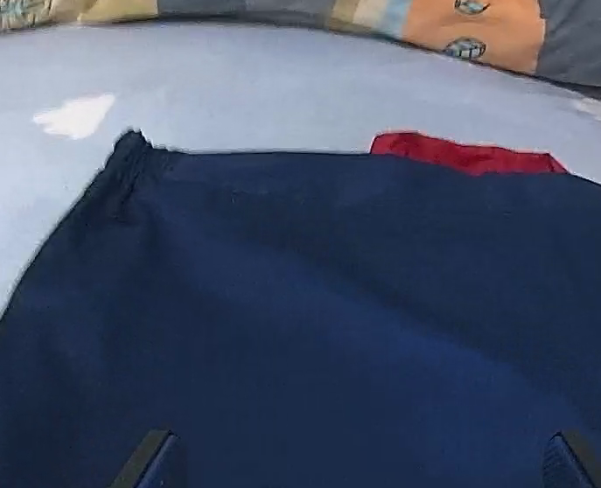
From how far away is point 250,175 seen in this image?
358 millimetres

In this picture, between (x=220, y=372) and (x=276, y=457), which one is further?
(x=220, y=372)

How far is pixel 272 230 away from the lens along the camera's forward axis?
0.321 m

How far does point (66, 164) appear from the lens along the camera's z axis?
0.391 metres

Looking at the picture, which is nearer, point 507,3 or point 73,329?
point 73,329

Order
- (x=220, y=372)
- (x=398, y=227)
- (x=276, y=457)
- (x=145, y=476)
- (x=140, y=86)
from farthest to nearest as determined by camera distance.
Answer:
(x=140, y=86) > (x=398, y=227) > (x=220, y=372) > (x=276, y=457) > (x=145, y=476)

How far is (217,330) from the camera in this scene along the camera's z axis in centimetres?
26.3

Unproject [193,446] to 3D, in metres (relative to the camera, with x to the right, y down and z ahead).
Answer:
(-0.047, 0.084, 0.212)

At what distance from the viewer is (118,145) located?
0.356m

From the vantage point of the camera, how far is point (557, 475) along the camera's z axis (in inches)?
3.54

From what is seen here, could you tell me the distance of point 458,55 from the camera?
0.634m

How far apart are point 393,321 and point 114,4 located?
576 millimetres

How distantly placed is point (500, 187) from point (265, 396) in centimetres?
23.4

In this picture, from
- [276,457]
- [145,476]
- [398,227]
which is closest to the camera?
[145,476]

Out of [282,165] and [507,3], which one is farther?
[507,3]

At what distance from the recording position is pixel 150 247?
30.4 cm

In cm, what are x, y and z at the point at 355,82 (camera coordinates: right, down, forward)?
(5.5, -17.0, 54.4)

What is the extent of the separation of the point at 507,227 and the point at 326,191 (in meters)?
0.123

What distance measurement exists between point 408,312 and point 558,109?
429 millimetres

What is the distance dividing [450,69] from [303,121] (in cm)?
25.0

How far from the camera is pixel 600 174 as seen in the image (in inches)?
18.12

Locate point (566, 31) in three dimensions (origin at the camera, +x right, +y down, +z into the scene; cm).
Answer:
(32.2, -27.5, 57.7)

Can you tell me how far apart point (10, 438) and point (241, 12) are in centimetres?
57.6
